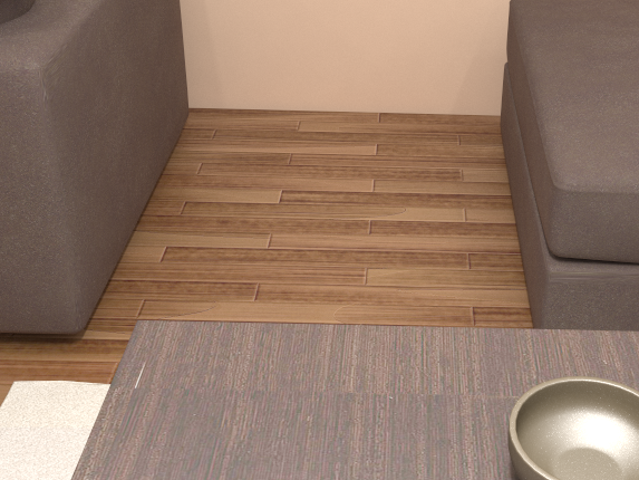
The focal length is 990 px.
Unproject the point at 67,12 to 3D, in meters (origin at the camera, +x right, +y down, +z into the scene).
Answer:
(-0.58, -0.53, 2.33)

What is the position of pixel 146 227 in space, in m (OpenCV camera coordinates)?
(-0.50, -0.04, 2.98)

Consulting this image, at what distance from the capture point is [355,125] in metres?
3.54

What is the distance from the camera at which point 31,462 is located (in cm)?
217

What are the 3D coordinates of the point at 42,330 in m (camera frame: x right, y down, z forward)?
(-0.65, 0.21, 2.44)

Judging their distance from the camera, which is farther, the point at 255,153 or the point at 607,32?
the point at 255,153

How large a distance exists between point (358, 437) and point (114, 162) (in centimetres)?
142

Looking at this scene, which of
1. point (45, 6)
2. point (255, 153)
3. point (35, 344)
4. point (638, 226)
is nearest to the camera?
point (638, 226)

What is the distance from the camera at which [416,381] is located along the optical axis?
149cm

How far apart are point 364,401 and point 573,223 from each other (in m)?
0.87

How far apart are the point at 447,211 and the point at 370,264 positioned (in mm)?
375

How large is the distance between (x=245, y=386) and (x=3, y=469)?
0.89 metres

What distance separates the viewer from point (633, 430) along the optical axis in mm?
1337

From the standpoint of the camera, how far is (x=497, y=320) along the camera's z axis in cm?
254

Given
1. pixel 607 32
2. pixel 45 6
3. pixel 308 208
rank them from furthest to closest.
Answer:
pixel 308 208 > pixel 607 32 > pixel 45 6

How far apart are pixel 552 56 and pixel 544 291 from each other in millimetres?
720

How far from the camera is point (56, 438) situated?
87.5 inches

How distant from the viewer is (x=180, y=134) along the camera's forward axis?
11.5 feet

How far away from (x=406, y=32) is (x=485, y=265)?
108 cm

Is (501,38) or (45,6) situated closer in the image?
(45,6)

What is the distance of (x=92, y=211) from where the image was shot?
2444mm

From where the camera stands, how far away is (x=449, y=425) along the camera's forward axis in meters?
1.41
